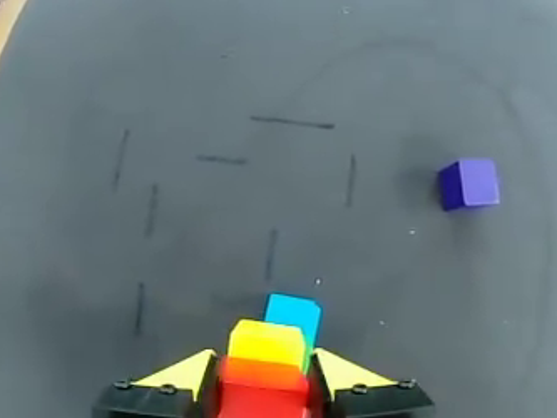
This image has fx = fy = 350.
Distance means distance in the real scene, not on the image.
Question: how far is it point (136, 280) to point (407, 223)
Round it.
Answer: Close to 19 centimeters.

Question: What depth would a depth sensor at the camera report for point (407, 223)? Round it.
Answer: 23 centimeters, roughly.

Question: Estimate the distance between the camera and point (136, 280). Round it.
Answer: Somewhere near 22 centimeters.

